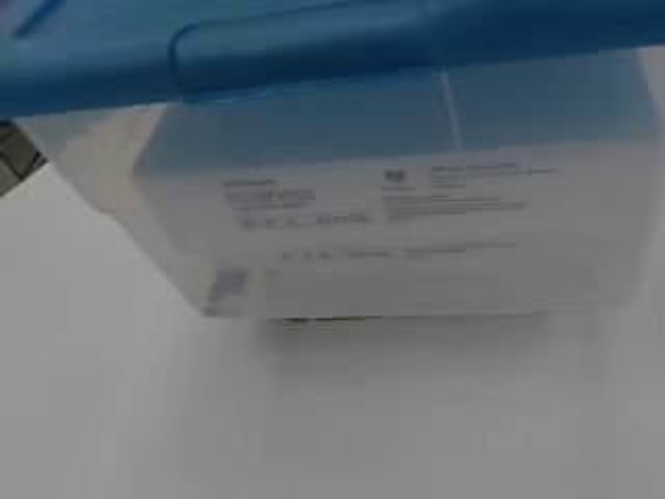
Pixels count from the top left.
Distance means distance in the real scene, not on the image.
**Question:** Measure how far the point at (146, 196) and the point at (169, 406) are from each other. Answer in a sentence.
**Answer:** The actual distance between the point at (146, 196) and the point at (169, 406) is close to 5.9 inches.

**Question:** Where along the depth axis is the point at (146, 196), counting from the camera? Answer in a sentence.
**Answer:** From the look of it, the point at (146, 196) is 11.5 inches from the camera.

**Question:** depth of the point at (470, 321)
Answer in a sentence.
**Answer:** The point at (470, 321) has a depth from the camera of 14.7 inches.

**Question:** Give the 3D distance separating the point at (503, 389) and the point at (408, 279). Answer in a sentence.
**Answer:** The estimated distance from the point at (408, 279) to the point at (503, 389) is 3.1 inches.

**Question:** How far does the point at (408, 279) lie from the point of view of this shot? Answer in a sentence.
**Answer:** Measured from the camera, the point at (408, 279) is 13.1 inches away.

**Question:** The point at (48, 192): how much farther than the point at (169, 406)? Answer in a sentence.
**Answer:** The point at (48, 192) sits deeper in the scene than the point at (169, 406), by 7.5 inches.

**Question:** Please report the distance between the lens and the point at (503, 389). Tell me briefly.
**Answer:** The point at (503, 389) sits 13.3 inches from the camera.

